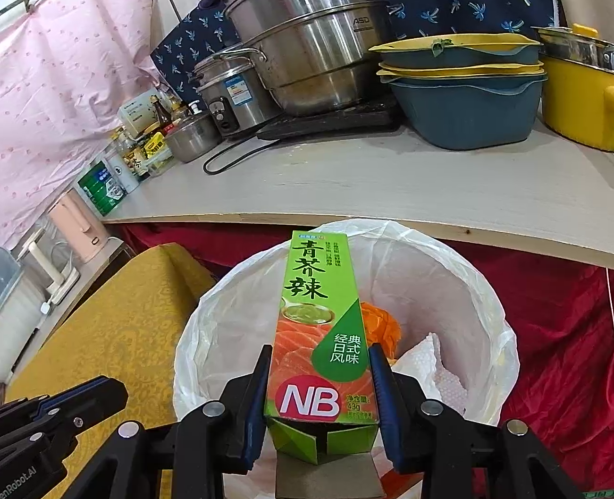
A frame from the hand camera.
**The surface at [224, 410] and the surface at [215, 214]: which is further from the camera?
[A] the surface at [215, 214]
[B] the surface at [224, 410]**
A

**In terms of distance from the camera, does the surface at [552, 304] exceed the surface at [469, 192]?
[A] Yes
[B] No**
A

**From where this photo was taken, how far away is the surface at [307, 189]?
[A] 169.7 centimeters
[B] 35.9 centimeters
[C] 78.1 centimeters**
B

